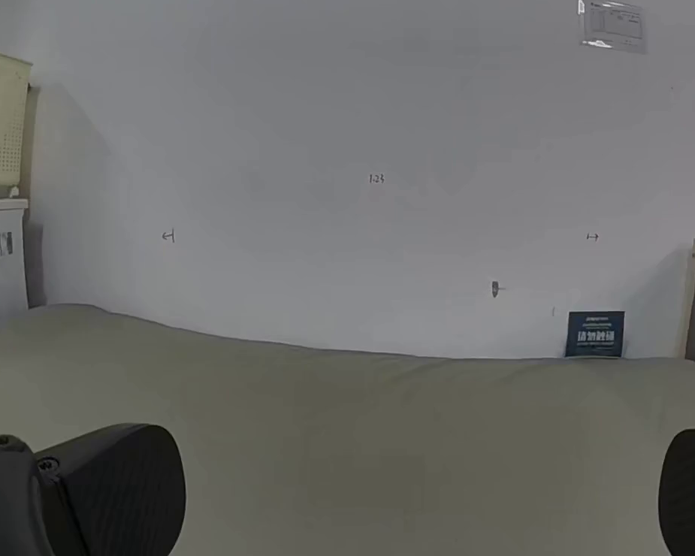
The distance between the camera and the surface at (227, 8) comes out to 111.7 cm.
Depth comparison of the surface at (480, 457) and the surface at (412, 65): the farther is the surface at (412, 65).
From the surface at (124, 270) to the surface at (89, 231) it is 20.4 cm.
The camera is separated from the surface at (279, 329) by 123.8 cm.
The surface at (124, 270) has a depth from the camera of 132.0 cm.
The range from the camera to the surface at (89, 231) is 133.2 cm.
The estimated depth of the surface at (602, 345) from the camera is 107.2 cm.
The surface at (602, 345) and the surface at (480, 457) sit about 68.3 cm from each other.
